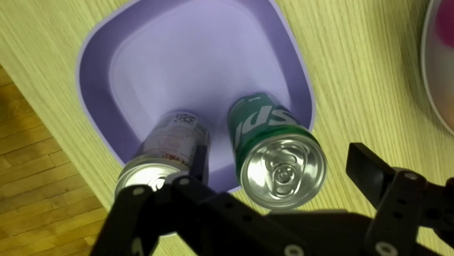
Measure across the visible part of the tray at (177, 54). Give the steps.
Real size ≈ 20.1 cm
Opposite edges: (78, 95), (313, 95)
Apparent size = 313 − 78 = 235 px
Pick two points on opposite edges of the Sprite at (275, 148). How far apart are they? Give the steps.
Real size ≈ 5.1 cm
Opposite edges: (236, 169), (309, 131)
Apparent size = √((309 − 236)² + (169 − 131)²) = 82 px
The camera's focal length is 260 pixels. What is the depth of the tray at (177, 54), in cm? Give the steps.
Distance from the camera = focal length × real size ÷ apparent size = 260 × 20.1 ÷ 235 = 22.2 cm
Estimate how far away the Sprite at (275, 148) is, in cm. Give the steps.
Distance from the camera = focal length × real size ÷ apparent size = 260 × 5.1 ÷ 82 = 16.2 cm
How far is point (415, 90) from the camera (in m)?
0.26
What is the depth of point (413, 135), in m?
0.27
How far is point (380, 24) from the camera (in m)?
0.24
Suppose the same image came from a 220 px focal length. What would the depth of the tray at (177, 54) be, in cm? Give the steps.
Distance from the camera = focal length × real size ÷ apparent size = 220 × 20.1 ÷ 235 = 18.8 cm
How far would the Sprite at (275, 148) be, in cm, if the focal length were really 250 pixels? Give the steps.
Distance from the camera = focal length × real size ÷ apparent size = 250 × 5.1 ÷ 82 = 15.5 cm
